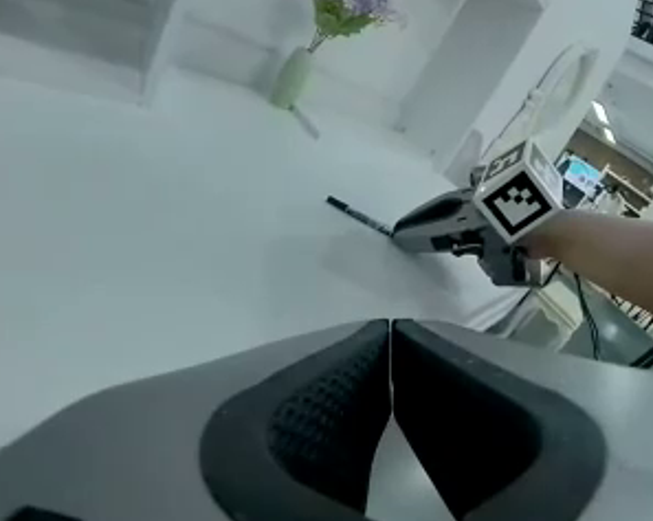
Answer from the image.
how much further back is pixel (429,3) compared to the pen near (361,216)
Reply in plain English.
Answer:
0.245 metres behind.
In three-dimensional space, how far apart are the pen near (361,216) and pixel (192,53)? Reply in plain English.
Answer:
They're about 0.475 metres apart.
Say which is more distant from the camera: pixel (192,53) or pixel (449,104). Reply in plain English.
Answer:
Pixel (449,104) lies farther out.
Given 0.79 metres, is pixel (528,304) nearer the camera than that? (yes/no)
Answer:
no
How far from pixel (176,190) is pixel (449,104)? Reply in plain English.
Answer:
Best guess: 0.799 metres.
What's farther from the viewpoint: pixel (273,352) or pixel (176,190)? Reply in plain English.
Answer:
Pixel (176,190) is the more distant one.
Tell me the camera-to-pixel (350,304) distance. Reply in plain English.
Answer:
Roughly 0.315 metres.
